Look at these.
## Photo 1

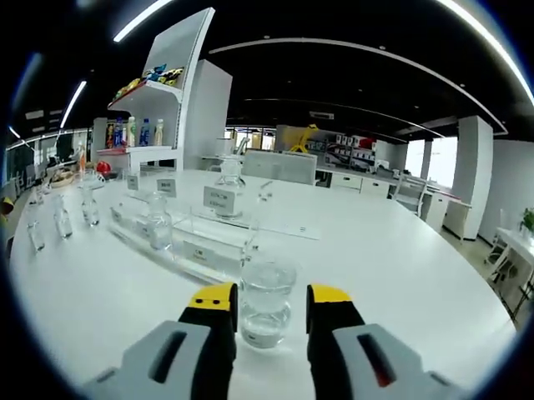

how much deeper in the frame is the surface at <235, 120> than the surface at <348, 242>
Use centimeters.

498

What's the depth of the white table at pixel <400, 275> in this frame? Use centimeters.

23

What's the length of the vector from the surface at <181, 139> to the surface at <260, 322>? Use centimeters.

113

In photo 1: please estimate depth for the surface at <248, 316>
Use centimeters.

11

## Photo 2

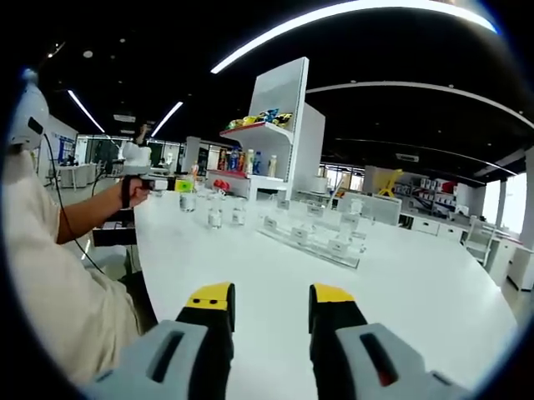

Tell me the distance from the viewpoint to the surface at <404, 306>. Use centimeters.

21

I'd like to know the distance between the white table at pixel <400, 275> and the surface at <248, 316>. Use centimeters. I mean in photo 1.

28

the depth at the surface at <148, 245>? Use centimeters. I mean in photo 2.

31

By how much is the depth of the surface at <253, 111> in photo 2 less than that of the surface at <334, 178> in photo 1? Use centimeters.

47

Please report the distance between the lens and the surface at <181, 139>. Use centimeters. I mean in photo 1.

96

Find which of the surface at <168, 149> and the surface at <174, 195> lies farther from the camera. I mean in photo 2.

surface at <168, 149>

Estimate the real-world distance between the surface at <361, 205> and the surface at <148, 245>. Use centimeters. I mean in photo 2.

53

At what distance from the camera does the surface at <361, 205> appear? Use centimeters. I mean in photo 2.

43

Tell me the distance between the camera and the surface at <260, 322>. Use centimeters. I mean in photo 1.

11

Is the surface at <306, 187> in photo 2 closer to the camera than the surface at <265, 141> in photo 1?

Yes

